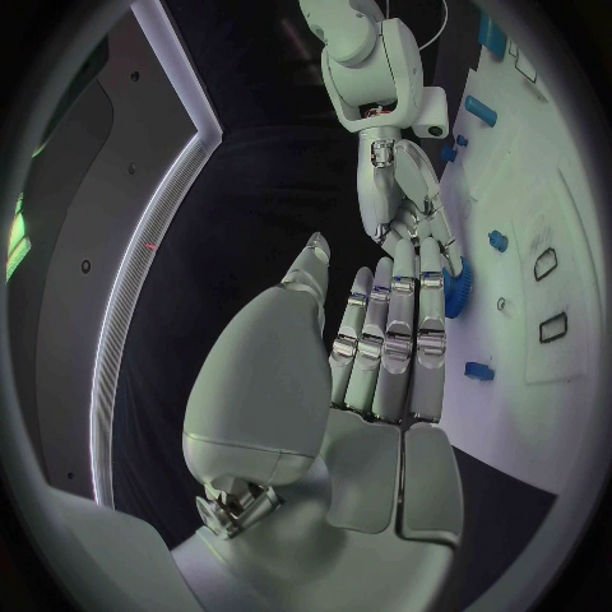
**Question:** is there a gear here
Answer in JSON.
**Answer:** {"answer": true}

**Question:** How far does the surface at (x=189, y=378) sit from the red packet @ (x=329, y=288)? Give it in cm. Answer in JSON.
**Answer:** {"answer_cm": null}

